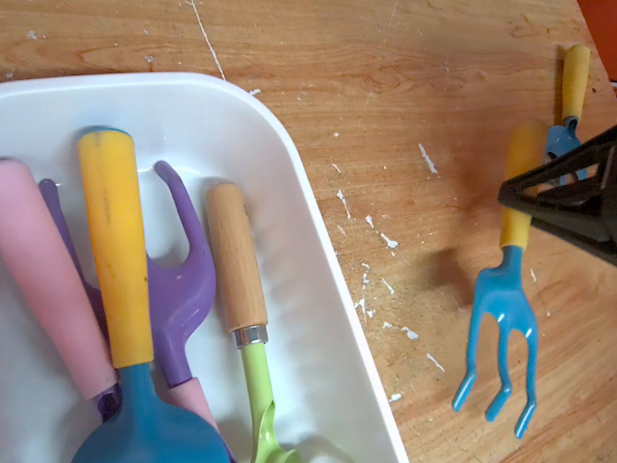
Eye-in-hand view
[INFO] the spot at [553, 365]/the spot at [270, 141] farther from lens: The spot at [553, 365]
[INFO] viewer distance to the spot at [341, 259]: 298 millimeters
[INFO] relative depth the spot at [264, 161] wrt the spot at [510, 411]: -103 millimeters
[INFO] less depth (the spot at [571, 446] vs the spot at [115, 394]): The spot at [115, 394]
